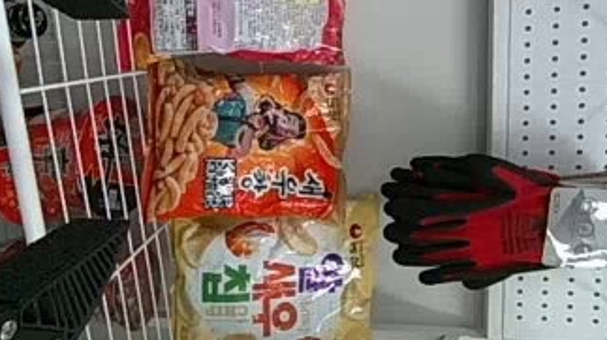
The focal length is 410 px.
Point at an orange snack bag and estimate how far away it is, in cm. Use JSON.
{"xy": [249, 132], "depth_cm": 41.1}
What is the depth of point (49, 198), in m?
0.444
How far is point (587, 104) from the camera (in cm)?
40.4
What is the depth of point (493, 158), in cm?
36.9
